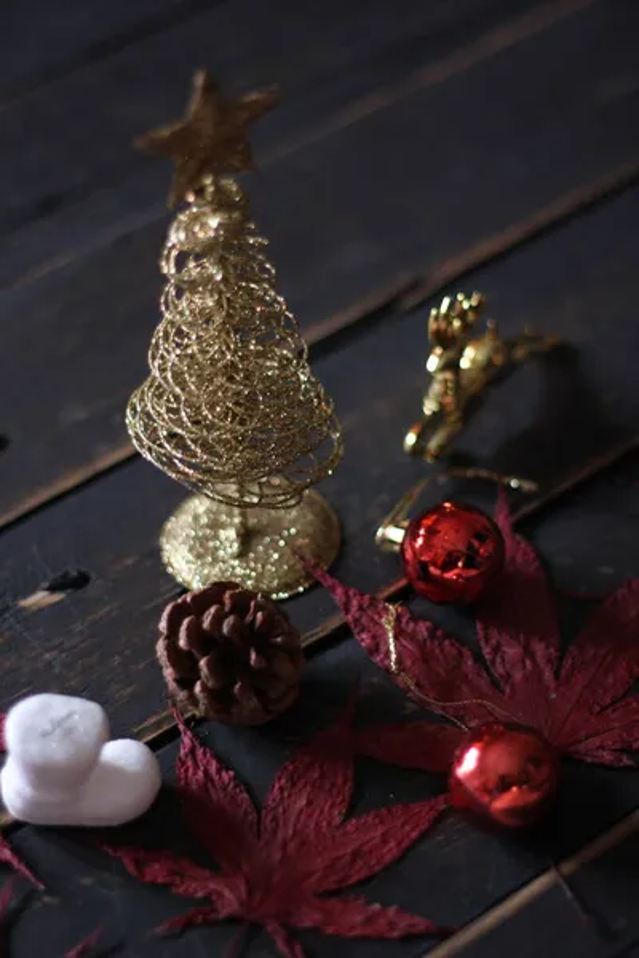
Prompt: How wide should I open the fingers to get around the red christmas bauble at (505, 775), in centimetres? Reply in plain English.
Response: About 2.4cm, judging by the image.

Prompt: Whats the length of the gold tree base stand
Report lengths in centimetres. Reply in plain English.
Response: around 4.5cm

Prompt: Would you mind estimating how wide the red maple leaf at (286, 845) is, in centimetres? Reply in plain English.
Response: It measures about 6.5cm.

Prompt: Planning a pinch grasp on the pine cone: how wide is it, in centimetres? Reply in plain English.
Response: Somewhere near 3.6cm.

